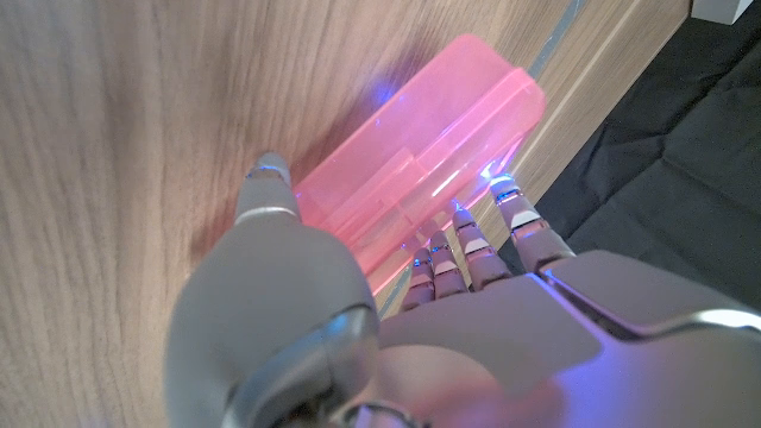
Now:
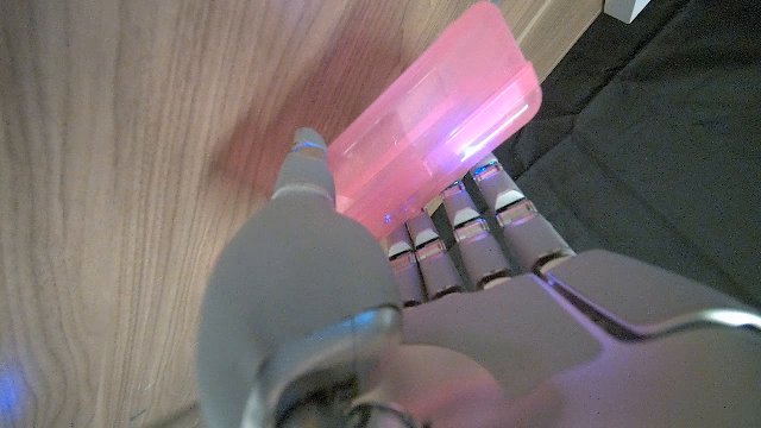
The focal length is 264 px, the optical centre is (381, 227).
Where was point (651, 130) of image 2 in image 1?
out of view
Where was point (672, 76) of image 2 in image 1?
out of view
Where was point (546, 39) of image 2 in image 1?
[621, 61]
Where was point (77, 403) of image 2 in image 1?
out of view
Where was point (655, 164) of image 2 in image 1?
out of view
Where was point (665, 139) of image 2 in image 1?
out of view
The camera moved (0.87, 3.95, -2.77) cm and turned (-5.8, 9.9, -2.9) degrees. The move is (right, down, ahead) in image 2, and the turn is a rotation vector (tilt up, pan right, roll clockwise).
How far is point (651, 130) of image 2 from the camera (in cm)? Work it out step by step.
In image 1: out of view, so can't triangulate
Depth by eye ≈ 45.9 cm
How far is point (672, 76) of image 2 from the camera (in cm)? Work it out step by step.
In image 1: out of view, so can't triangulate
Depth by eye ≈ 43.6 cm
